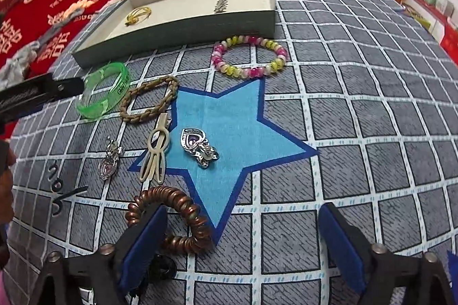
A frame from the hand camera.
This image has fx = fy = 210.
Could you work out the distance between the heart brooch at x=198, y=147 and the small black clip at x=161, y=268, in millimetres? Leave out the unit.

83

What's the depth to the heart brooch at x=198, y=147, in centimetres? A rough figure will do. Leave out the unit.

14

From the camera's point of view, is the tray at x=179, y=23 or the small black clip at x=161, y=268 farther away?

tray

